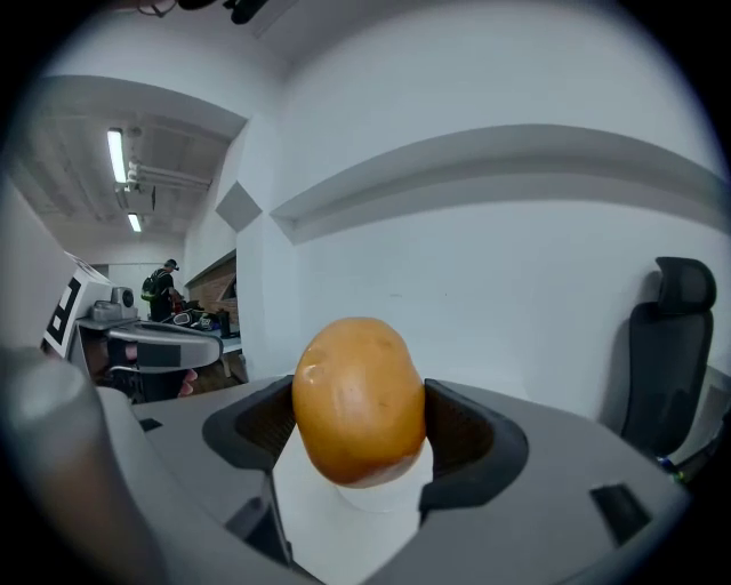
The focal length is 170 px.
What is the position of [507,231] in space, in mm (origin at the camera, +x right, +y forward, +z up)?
(416, 402, 179)

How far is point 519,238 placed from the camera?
386 millimetres

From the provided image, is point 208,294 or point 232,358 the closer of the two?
point 232,358

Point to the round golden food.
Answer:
(359, 398)

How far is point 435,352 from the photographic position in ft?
1.77

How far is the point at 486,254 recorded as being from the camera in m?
0.44

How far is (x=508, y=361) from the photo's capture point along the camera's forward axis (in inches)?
16.44

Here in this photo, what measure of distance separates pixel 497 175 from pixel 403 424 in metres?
0.66

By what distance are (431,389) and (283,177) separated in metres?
0.94

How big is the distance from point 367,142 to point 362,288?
1.705 feet

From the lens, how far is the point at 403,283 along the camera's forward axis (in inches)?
23.08

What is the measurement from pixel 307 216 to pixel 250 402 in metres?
0.91

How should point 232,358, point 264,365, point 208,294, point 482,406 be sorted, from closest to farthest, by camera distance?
point 482,406, point 264,365, point 232,358, point 208,294

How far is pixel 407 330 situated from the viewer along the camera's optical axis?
0.59 m

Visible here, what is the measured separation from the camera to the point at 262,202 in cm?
72.4

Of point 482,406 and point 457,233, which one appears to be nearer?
point 482,406

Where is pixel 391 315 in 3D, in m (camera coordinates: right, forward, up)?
(0.097, 0.620, -0.084)

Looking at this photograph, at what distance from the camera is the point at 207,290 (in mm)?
2070
